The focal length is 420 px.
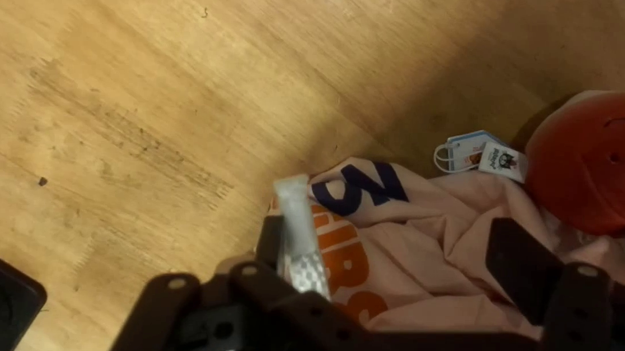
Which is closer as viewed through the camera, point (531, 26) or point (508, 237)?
point (508, 237)

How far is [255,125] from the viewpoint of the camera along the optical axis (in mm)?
260

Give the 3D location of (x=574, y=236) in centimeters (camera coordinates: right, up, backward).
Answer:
(14.2, -3.3, -22.9)

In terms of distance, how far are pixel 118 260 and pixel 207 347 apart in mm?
204

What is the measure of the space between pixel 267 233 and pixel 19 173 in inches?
8.71

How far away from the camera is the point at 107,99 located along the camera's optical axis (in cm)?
25.9

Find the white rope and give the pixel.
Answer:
(297, 214)

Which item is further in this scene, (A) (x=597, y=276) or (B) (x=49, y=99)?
(B) (x=49, y=99)

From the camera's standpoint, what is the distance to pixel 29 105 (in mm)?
261

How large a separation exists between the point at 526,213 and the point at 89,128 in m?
0.263

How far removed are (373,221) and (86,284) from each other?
0.208 meters

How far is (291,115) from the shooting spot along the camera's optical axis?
258mm

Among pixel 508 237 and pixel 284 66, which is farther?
pixel 284 66

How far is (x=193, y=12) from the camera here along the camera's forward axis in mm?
243

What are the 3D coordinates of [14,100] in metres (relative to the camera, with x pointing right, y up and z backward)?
(-0.186, 0.047, -0.260)

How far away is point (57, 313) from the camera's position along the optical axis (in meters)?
0.302

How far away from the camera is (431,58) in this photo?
247mm

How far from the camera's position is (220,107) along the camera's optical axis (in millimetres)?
258
